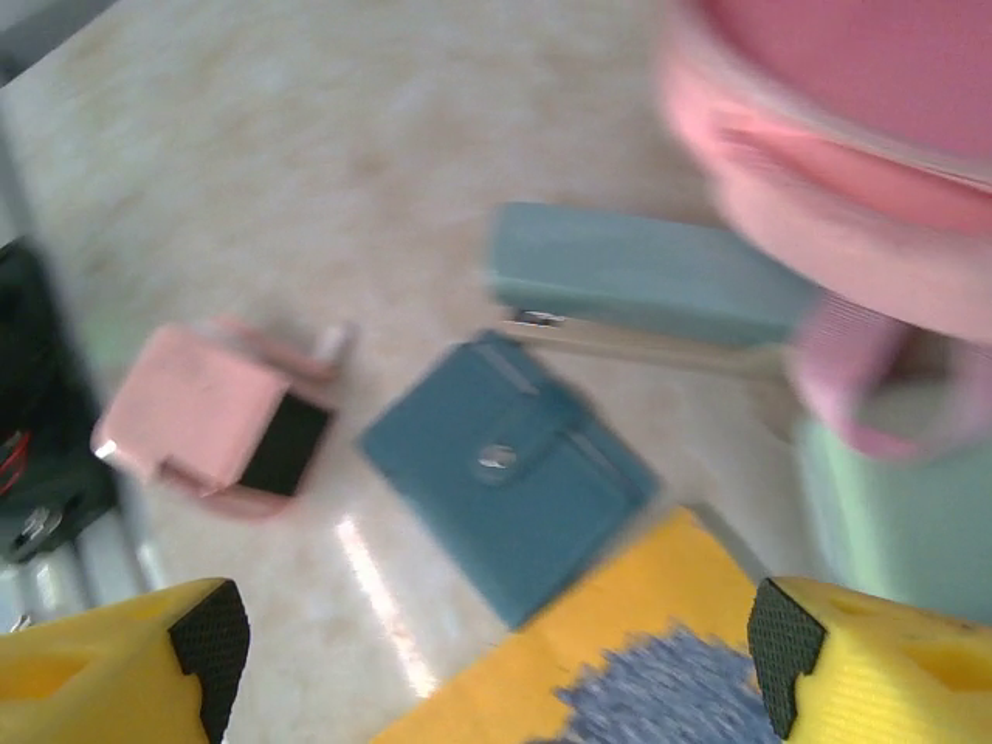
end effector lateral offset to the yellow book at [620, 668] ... right 4.5 centimetres
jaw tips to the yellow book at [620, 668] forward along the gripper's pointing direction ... 8.2 centimetres
